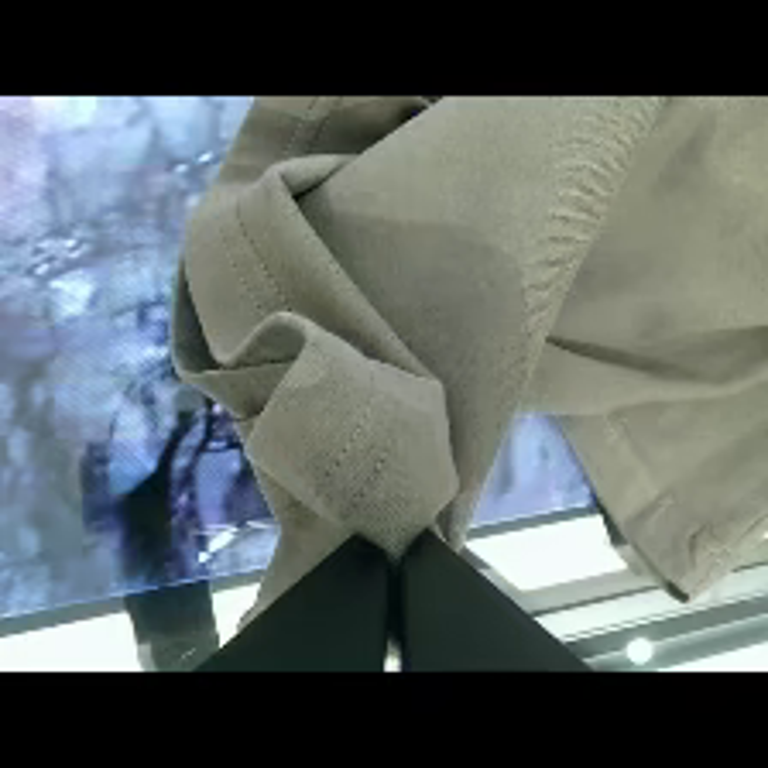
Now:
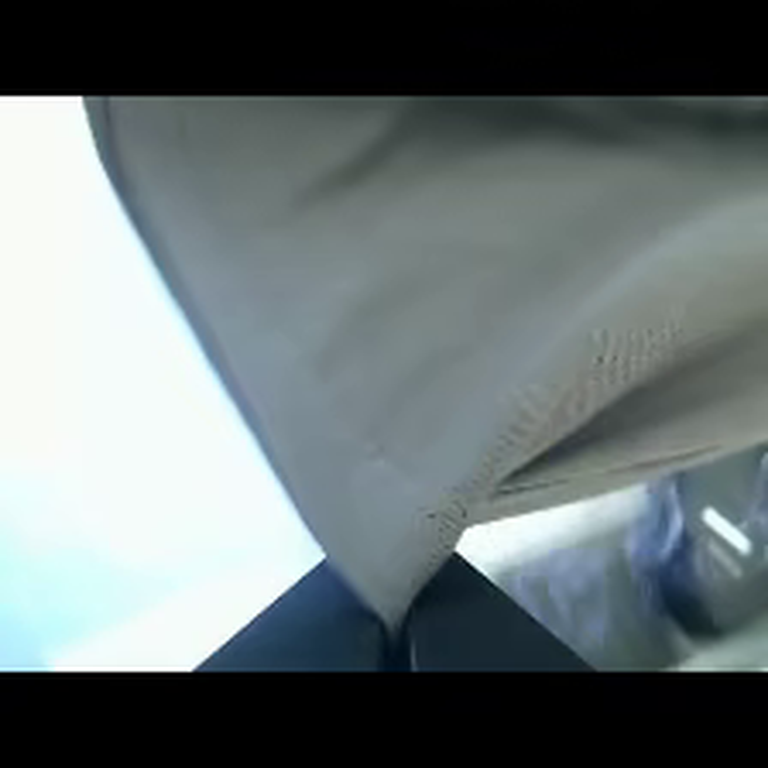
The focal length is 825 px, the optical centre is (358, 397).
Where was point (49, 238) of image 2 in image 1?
out of view
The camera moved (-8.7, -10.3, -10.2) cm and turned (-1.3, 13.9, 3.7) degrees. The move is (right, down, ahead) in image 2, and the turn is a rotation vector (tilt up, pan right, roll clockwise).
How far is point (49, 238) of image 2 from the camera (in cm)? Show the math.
Same point in image 1: out of view, so can't triangulate
Depth ≈ 27.3 cm
